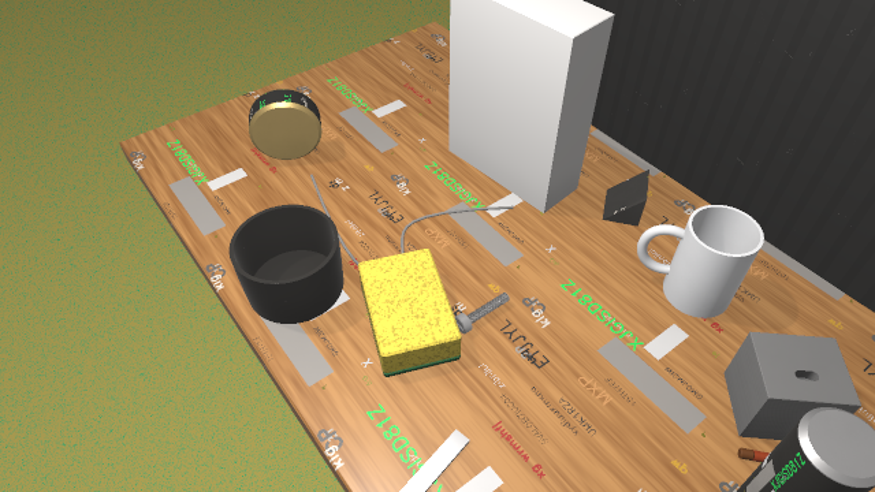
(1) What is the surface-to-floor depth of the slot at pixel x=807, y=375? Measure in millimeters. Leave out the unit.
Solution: 11
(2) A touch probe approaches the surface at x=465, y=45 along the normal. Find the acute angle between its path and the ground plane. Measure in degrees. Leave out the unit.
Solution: 0
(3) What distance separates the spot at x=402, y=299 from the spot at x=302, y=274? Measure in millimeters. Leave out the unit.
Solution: 128
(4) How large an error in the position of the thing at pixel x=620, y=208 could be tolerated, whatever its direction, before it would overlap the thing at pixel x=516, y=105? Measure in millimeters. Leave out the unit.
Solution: 34
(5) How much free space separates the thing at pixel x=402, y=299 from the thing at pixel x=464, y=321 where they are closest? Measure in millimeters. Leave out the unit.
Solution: 4
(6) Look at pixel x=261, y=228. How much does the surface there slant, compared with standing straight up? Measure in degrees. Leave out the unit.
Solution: 1
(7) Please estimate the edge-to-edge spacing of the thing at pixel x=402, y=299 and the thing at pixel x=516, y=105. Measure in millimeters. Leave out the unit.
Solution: 153
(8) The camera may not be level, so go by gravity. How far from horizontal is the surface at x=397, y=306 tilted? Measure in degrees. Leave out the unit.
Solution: 0
